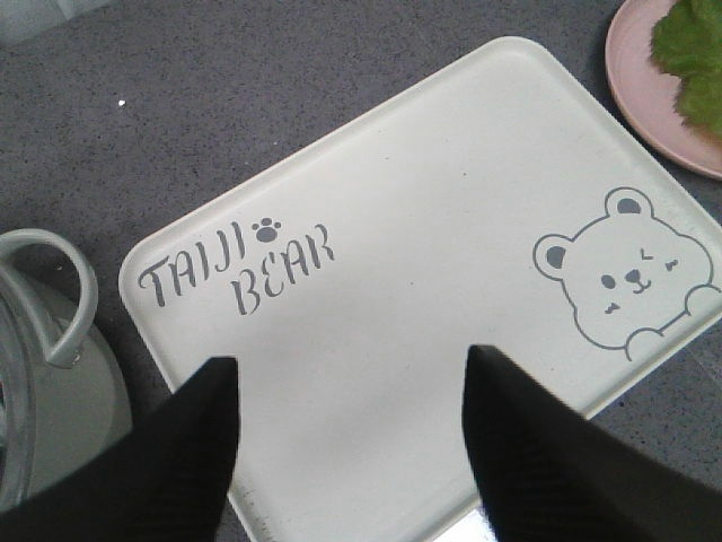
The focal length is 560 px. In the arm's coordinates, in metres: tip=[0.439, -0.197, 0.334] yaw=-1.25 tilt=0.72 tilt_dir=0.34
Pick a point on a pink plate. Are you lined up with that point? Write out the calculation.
Pink plate: pixel (645, 90)
Going straight down, the gripper lands at: (342, 426)
Error right in the image ≈ 0.237 m
Error up in the image ≈ 0.255 m
Image right, in the arm's axes = (cos(yaw), sin(yaw)) = (cos(-1.25), sin(-1.25)) = (0.315, -0.949)
Image up, in the arm's axes = (-sin(yaw), cos(yaw)) = (0.949, 0.315)
Move = error right × image right + error up × image up = 0.237 × (0.315, -0.949) + 0.255 × (0.949, 0.315) = (0.317, -0.145) m
Goal = tip + move = (0.439, -0.197) + (0.317, -0.145) = (0.756, -0.342) m
Length of the move = √(0.317² + (-0.145)²) = 0.349 m
Lined up (within 0.02 m)? 0.349 ≥ 0.02, so no
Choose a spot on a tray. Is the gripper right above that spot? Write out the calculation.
Tray: pixel (485, 209)
Going straight down, the gripper lands at: (342, 426)
Error right in the image ≈ 0.104 m
Error up in the image ≈ 0.154 m
Image right, in the arm's axes = (cos(yaw), sin(yaw)) = (cos(-1.25), sin(-1.25)) = (0.315, -0.949)
Image up, in the arm's axes = (-sin(yaw), cos(yaw)) = (0.949, 0.315)
Move = error right × image right + error up × image up = 0.104 × (0.315, -0.949) + 0.154 × (0.949, 0.315) = (0.179, -0.050) m
Goal = tip + move = (0.439, -0.197) + (0.179, -0.050) = (0.618, -0.247) m
Length of the move = √(0.179² + (-0.050)²) = 0.186 m
Lined up (within 0.02 m)? 0.186 ≥ 0.02, so no
